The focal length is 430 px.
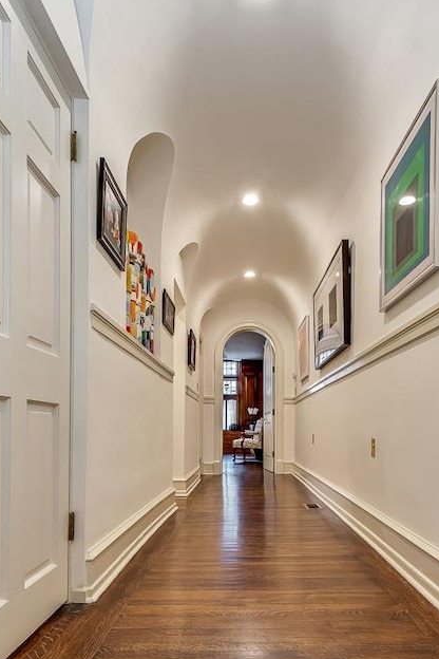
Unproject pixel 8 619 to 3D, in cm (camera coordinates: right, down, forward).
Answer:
(-59, 82, 117)

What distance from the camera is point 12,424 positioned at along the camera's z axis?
1270 mm

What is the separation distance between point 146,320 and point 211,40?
4.71 feet

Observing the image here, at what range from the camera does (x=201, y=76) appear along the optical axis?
8.12 feet

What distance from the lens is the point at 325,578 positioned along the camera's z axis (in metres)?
1.73

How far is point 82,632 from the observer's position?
1311 millimetres

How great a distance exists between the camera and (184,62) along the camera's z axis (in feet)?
7.79

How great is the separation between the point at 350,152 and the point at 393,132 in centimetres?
55

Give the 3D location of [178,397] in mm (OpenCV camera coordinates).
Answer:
(-394, 708, 4317)

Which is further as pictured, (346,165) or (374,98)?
(346,165)

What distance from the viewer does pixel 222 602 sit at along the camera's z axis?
150cm

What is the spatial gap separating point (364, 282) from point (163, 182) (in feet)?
4.76

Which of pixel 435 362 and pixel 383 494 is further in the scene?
pixel 383 494

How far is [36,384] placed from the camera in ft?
4.69

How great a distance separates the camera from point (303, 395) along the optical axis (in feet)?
18.2

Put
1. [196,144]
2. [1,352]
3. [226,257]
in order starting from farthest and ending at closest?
[226,257] > [196,144] > [1,352]

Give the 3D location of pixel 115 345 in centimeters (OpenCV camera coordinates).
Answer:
(-48, 10, 211)

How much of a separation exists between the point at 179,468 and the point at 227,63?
3.30 meters

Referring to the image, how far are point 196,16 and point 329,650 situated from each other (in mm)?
2551

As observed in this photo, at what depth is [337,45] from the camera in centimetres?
223

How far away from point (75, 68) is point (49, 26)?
0.17m

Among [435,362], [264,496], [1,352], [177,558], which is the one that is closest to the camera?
[1,352]
